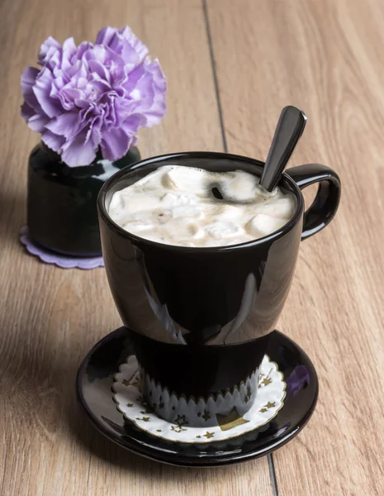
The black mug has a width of 0.086 m.
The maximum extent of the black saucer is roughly 0.113 m.
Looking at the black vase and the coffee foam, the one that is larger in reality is the coffee foam.
